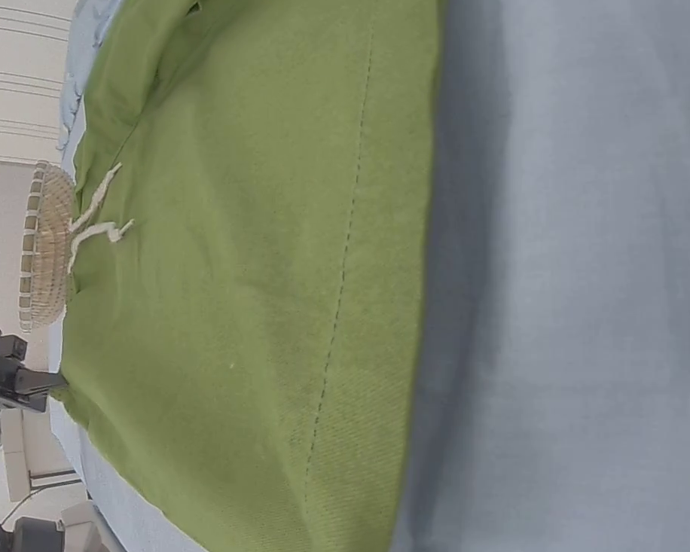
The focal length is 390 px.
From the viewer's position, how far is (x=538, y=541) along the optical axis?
0.059 metres

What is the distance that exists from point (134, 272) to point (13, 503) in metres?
3.622

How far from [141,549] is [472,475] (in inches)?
12.07

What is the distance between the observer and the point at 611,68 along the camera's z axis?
6.5 cm

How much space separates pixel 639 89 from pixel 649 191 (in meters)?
0.020

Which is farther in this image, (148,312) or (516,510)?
(148,312)

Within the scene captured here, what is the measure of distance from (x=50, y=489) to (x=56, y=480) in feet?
0.328

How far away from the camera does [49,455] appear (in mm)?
2604

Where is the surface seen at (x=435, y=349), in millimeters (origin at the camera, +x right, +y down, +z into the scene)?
(20, 16, 83)

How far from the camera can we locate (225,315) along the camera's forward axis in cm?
14.3

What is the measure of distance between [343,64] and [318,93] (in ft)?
0.041

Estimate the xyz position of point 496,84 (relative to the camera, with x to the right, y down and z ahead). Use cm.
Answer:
(3.3, -4.4, 8.3)

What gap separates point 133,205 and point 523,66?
0.251 m

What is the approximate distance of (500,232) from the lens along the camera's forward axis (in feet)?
0.255

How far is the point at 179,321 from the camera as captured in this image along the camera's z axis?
0.173m

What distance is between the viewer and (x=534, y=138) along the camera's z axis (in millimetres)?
75

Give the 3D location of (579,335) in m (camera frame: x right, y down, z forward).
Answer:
(0.042, 0.009, 0.063)

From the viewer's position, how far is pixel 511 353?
72 mm

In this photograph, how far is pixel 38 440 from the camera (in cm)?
254.8

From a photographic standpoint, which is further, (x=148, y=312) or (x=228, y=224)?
(x=148, y=312)

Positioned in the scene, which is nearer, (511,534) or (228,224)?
(511,534)

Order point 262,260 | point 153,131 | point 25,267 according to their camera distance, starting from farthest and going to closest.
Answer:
point 25,267
point 153,131
point 262,260

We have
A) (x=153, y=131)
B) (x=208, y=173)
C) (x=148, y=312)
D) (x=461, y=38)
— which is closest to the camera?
(x=461, y=38)
